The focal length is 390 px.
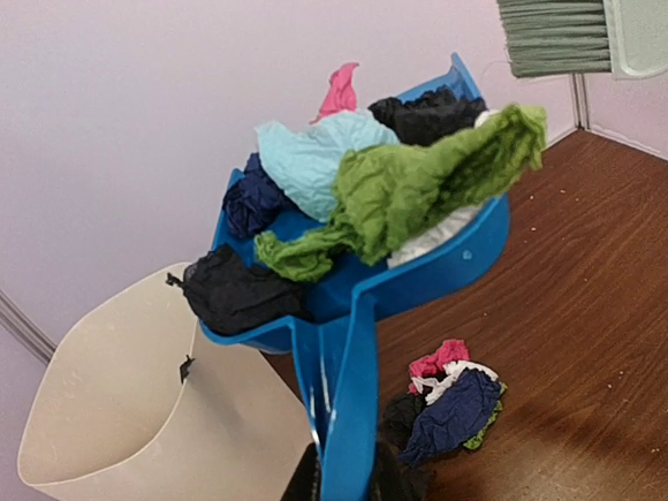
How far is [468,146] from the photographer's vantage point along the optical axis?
0.082 m

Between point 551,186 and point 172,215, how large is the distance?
64.7 centimetres

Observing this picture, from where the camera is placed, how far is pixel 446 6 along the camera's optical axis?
0.549 meters

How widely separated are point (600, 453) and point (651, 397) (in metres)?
0.085

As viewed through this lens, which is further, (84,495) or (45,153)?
(45,153)

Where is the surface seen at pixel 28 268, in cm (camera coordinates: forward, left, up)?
(50.5, 50.7, -2.8)

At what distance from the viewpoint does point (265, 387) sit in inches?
12.90

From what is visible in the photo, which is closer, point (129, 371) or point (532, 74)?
point (532, 74)

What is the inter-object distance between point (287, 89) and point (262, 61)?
57 mm

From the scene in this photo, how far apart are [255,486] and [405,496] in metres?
0.244

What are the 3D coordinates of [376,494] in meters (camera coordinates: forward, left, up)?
(0.067, -0.008, -0.049)

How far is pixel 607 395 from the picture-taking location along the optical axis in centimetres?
32.3

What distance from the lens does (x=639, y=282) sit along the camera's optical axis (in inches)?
15.65

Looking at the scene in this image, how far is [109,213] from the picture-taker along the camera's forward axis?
0.525 meters

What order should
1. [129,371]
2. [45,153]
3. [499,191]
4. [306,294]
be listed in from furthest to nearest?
[45,153] > [129,371] > [306,294] > [499,191]

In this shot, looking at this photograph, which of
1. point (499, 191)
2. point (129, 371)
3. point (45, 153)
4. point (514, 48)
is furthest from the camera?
point (45, 153)

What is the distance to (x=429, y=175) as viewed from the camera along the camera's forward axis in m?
0.087

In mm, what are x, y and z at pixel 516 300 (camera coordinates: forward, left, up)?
(476, -244, -66)

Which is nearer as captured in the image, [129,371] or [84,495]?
[84,495]

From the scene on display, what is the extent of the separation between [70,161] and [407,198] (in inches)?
22.33

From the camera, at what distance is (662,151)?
57.3 cm

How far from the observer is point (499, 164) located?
8.5 cm

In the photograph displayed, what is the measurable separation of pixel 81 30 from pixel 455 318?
0.655 meters
